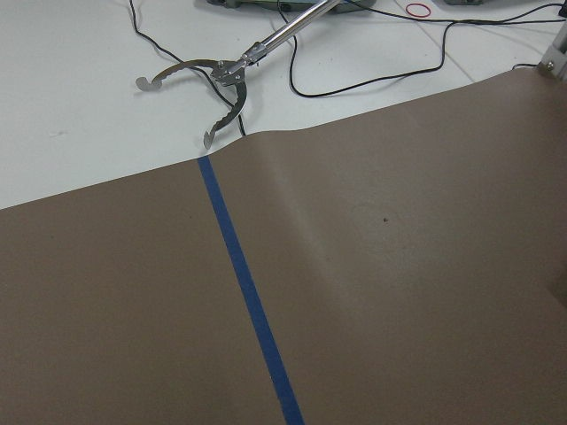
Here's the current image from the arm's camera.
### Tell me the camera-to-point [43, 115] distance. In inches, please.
21.4in

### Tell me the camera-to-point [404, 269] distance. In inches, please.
11.9in

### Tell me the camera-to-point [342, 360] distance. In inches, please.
10.5in

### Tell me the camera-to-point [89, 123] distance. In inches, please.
21.1in

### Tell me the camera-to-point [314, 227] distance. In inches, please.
12.7in

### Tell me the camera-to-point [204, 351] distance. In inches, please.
10.6in

